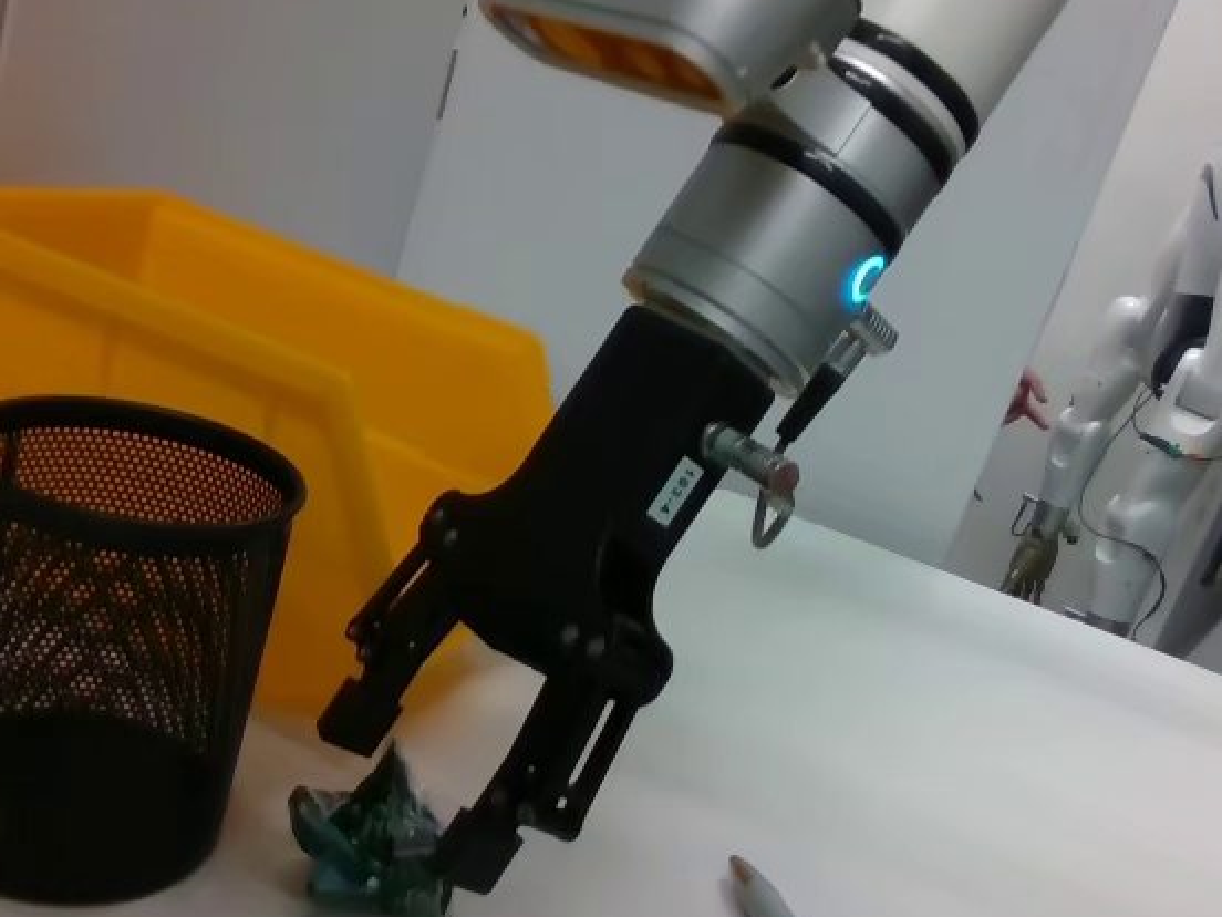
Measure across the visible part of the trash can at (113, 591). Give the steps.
Actual span ≈ 12.9 cm
Opposite edges: (77, 901), (136, 404)
Apparent span = √((136 − 77)² + (901 − 404)²) = 500 px
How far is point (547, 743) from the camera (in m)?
0.326
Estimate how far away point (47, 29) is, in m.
0.521
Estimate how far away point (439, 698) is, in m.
0.484
